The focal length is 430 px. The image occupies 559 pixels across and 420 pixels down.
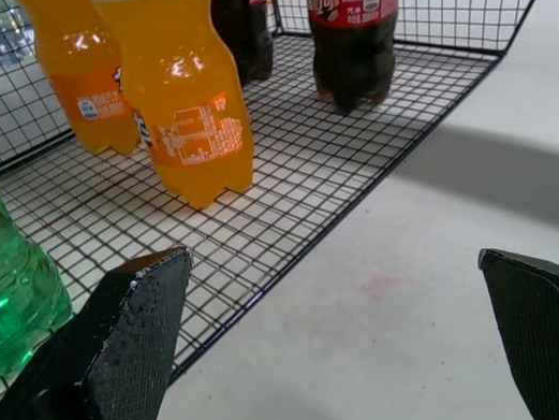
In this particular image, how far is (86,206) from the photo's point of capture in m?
0.279

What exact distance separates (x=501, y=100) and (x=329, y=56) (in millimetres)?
125

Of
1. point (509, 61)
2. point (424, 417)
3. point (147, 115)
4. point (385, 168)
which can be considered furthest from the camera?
point (509, 61)

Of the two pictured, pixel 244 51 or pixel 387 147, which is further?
pixel 244 51

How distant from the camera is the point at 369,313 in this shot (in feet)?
0.584

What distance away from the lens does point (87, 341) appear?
0.203 ft

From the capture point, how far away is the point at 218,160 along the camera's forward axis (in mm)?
235

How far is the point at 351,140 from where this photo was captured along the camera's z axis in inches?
11.53

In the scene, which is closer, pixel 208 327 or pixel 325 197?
pixel 208 327

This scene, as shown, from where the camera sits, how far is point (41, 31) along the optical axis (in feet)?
0.867

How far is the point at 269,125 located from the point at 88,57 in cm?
12.9

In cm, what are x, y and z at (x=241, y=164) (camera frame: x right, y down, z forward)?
(-2.1, -2.6, 24.6)

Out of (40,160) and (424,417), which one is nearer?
(424,417)

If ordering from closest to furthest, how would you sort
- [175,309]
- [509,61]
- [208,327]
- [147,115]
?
[175,309] → [208,327] → [147,115] → [509,61]

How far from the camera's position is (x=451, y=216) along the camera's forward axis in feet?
0.703

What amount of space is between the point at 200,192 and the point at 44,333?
104 millimetres

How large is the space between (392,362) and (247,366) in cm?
5.7

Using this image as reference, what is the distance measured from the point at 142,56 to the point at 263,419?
0.551 feet

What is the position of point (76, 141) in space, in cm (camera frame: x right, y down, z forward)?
(-16.3, -5.5, 35.2)

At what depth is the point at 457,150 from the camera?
0.849ft

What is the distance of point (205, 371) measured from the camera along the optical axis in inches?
6.66

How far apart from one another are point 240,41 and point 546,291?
12.83 inches

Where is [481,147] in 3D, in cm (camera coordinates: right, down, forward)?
(12.4, -3.8, 25.6)
